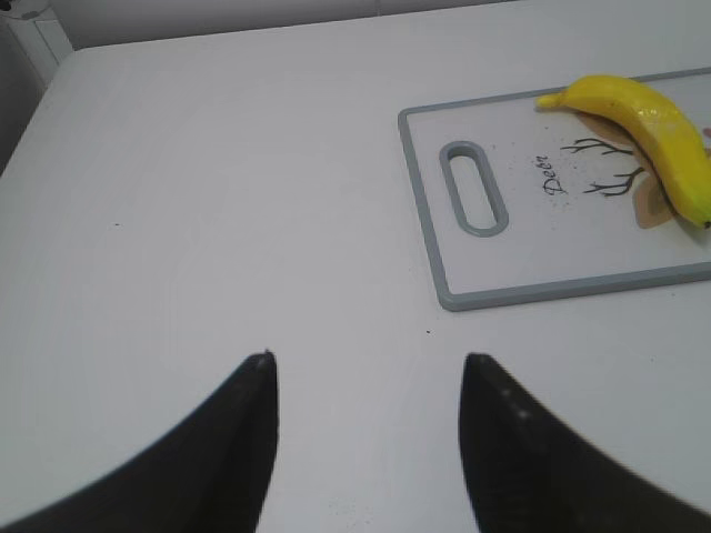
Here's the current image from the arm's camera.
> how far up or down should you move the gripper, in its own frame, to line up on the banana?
0.02 m up
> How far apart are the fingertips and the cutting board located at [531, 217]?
0.34 m
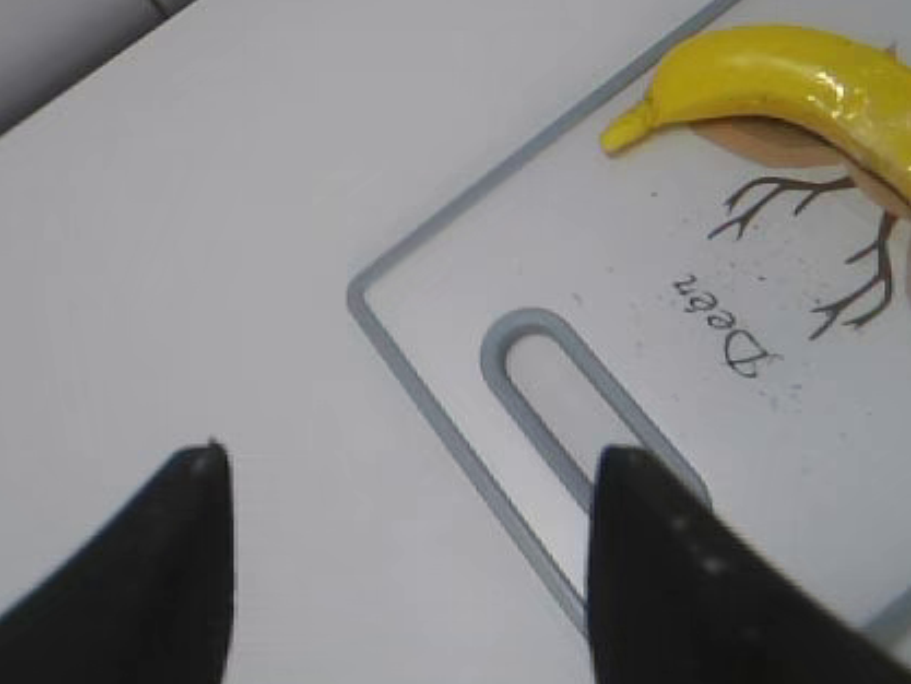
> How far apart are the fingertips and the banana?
0.34 m
